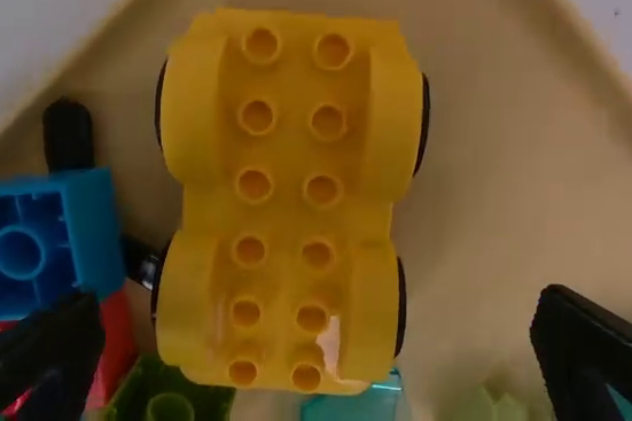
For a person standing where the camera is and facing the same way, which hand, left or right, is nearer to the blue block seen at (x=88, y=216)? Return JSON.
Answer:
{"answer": "left"}
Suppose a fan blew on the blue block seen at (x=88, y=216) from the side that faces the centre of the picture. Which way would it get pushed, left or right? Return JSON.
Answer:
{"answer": "left"}
